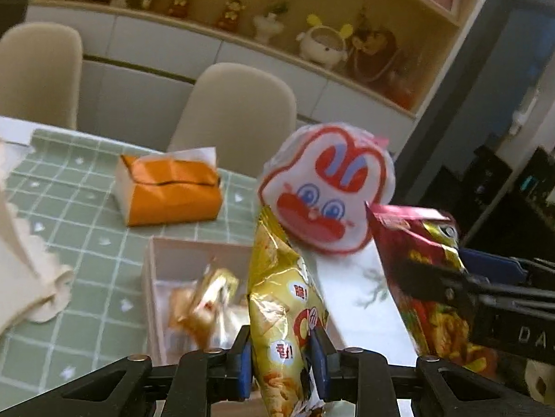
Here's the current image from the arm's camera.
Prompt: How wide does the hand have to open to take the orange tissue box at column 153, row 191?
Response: About 3.8 inches, judging by the image.

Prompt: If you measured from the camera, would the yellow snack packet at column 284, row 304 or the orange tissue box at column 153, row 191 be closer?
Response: the yellow snack packet

